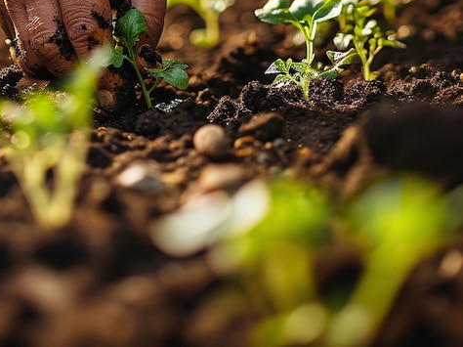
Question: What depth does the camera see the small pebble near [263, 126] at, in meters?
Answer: 0.636 meters

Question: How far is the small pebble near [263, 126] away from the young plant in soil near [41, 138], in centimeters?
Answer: 13.2 centimeters

